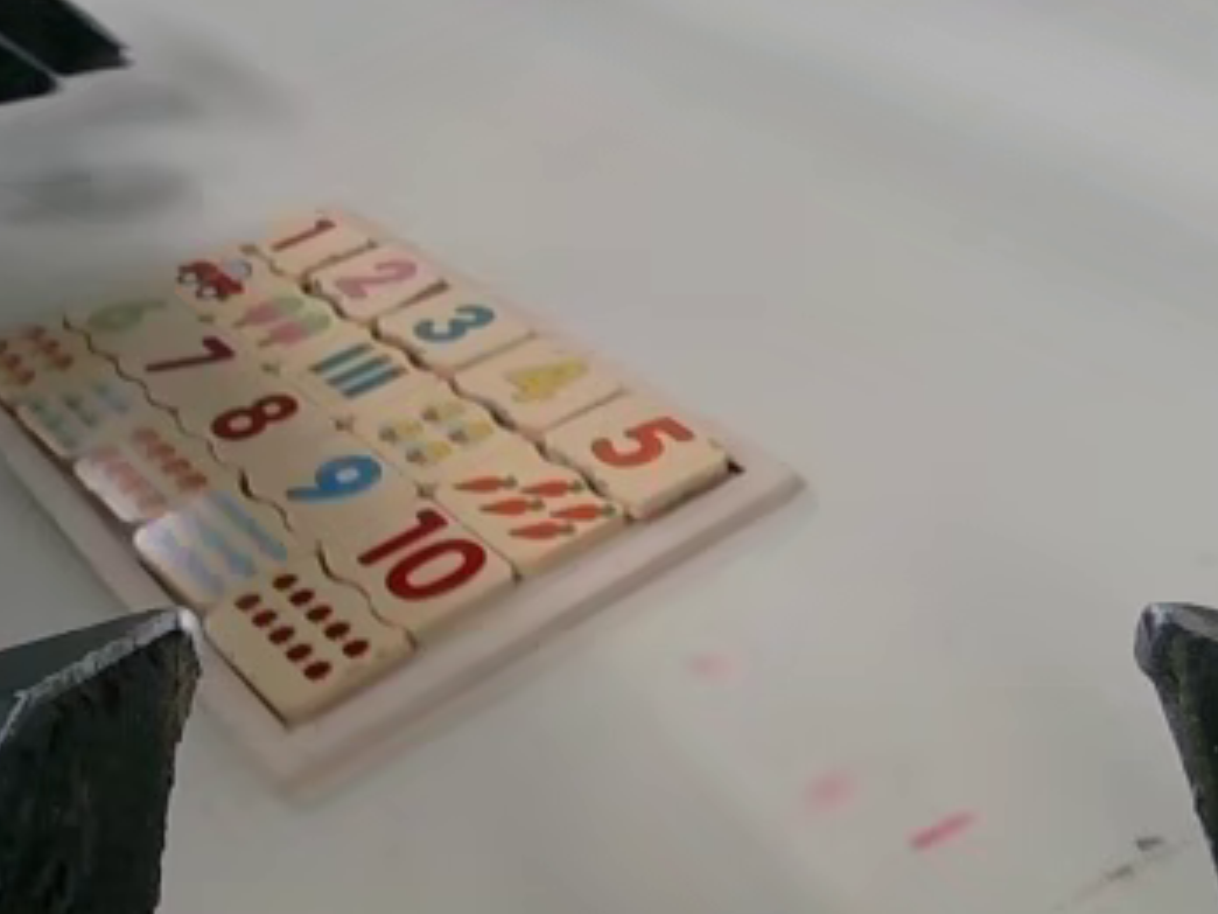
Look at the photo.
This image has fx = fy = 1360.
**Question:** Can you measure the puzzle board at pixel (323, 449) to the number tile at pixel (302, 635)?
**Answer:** 6.1 cm

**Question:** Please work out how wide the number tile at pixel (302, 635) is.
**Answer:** 2.8 cm

